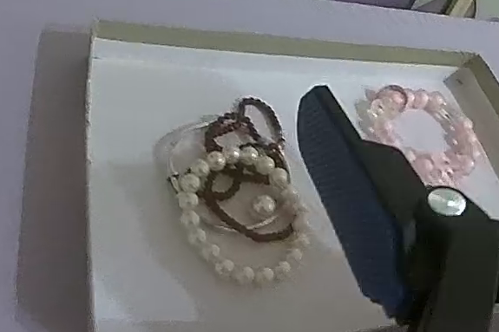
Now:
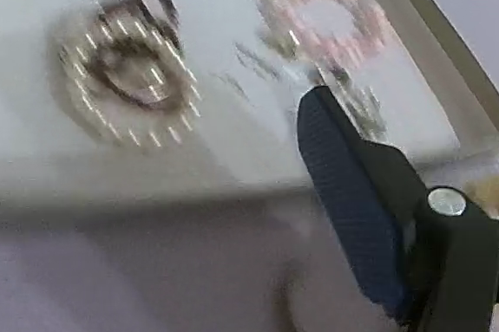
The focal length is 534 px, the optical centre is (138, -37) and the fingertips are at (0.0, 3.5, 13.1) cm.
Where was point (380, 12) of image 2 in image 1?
[469, 125]
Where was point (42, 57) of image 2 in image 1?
[152, 183]
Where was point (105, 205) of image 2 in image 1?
out of view
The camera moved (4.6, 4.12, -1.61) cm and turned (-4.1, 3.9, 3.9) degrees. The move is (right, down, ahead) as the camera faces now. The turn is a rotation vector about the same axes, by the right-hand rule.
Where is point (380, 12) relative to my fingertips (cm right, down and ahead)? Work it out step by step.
Match in image 1: (469, 125)
Lens distortion: too large to triangulate
Estimated depth ≈ 34.2 cm
Right of the camera ≈ 16.8 cm
Down from the camera ≈ 3.4 cm
From the fingertips = (right, down, depth) - fingertips = (16.8, 3.4, 34.2) - (0.0, 3.5, 13.1) = (16.8, -0.1, 21.1) cm
Between the fingers? no
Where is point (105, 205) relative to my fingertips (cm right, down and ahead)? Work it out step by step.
Match in image 1: out of view, so can't triangulate
Estimated depth ≈ 18.9 cm
Right of the camera ≈ -1.3 cm
Down from the camera ≈ 9.3 cm
From the fingertips = (right, down, depth) - fingertips = (-1.3, 9.3, 18.9) - (0.0, 3.5, 13.1) = (-1.3, 5.8, 5.8) cm
Between the fingers? no
